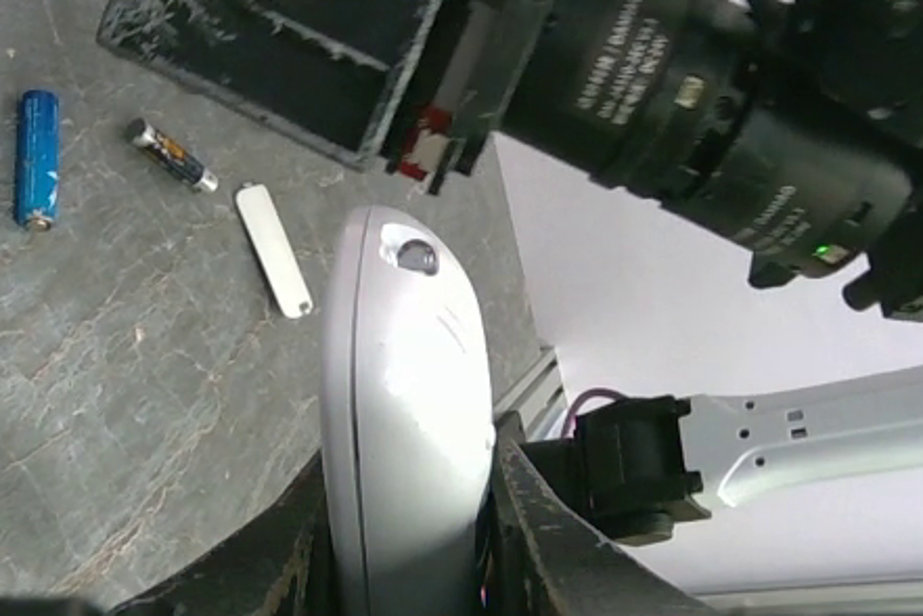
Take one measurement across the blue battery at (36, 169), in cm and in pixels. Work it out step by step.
Actual size ≈ 4.3 cm
Edge pixels: (36, 91), (36, 229)
Apparent size = 229 − 91 = 138 px
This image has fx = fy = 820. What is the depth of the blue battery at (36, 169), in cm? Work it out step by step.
Distance = focal length × actual size / apparent size = 820 × 4.3 / 138 = 25.6 cm
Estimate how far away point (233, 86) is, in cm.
20.8
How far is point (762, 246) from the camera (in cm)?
22.5
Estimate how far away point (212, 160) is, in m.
0.343
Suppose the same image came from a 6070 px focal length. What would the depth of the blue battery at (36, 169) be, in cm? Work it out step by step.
Distance = focal length × actual size / apparent size = 6070 × 4.3 / 138 = 189.1 cm
